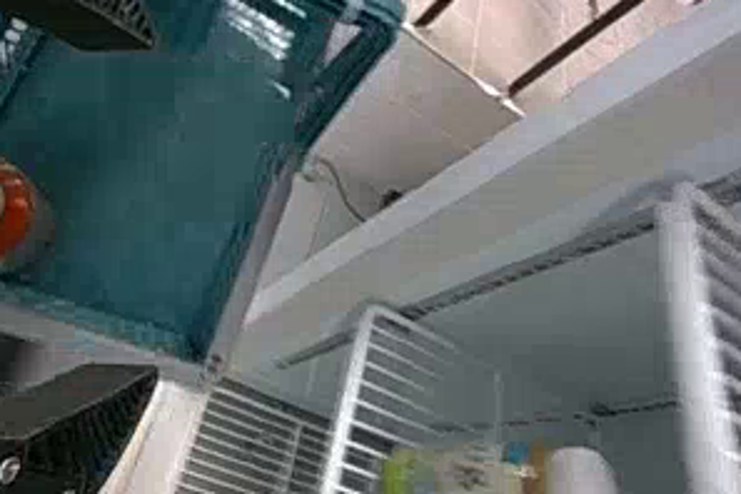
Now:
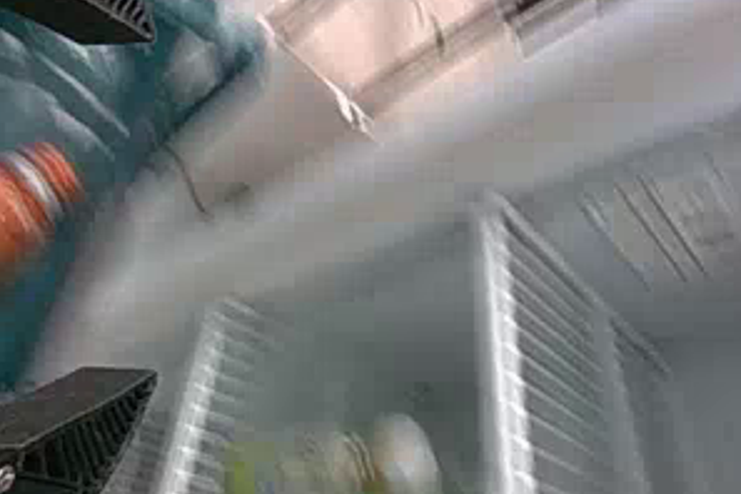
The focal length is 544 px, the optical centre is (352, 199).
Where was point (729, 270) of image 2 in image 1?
out of view
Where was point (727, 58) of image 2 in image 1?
out of view
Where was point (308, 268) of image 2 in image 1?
[461, 274]
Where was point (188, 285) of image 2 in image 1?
[339, 292]
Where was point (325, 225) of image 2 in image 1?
[478, 228]
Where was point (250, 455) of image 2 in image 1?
[406, 472]
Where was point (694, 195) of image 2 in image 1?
out of view
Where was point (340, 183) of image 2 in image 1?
[493, 181]
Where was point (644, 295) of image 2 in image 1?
out of view
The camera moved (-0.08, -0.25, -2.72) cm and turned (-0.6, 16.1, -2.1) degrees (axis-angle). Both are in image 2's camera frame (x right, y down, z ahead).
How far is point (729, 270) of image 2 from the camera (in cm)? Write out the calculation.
Same point in image 1: out of view, so can't triangulate
Depth: about 41.6 cm
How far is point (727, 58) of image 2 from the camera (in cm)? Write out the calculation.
Same point in image 1: out of view, so can't triangulate
Depth: about 27.3 cm
